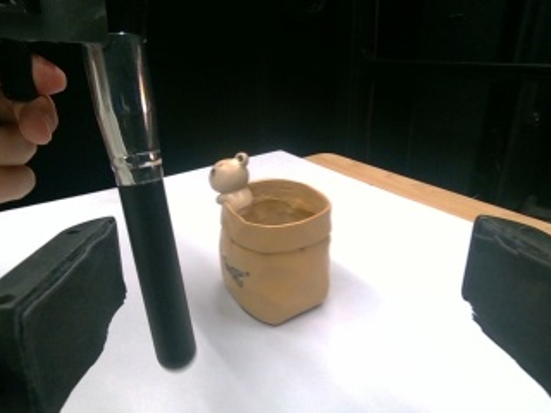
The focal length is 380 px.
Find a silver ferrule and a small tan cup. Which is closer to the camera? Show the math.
Silver ferrule: pixel (117, 73), depth ~ 13.1 cm
Small tan cup: pixel (274, 234), depth ~ 22.3 cm
Comparison: 13.1 < 22.3
Closer to the camera: silver ferrule
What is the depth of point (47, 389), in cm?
6.4
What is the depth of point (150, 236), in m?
0.141
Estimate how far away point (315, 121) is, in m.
1.436
